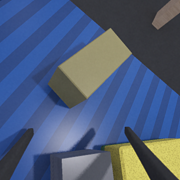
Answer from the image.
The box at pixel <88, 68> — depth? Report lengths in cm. About 12.4 cm
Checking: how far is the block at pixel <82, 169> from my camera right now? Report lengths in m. About 0.102 m
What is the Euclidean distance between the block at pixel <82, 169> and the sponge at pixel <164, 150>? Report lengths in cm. About 8.6 cm
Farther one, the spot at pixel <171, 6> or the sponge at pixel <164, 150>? The spot at pixel <171, 6>
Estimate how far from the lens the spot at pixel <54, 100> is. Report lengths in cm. About 14.6 cm
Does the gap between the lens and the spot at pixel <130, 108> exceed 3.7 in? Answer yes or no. Yes
